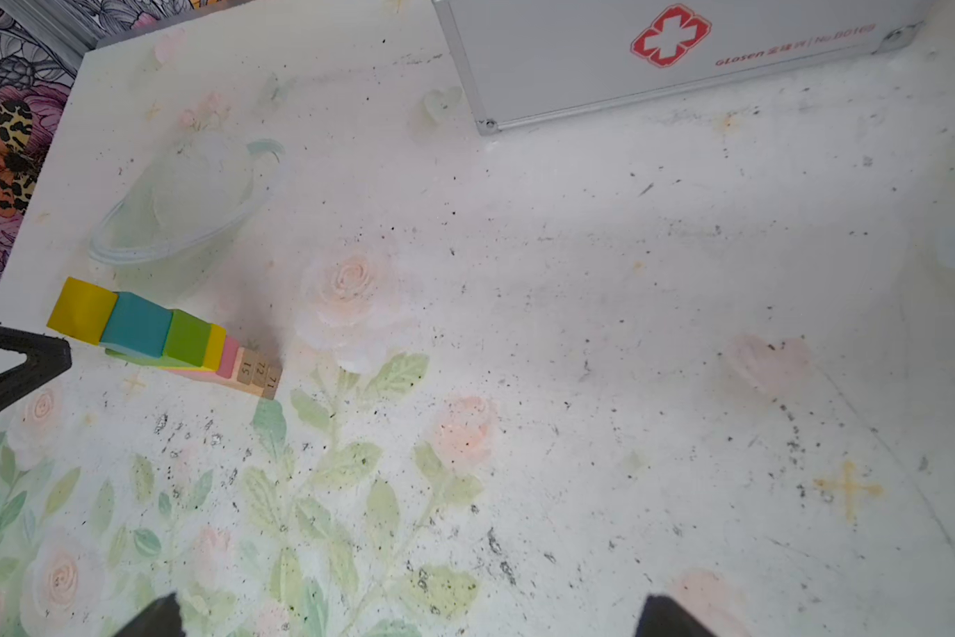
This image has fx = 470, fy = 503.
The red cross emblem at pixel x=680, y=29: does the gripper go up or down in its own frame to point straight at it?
up
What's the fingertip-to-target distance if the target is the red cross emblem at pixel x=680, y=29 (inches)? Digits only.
12.8
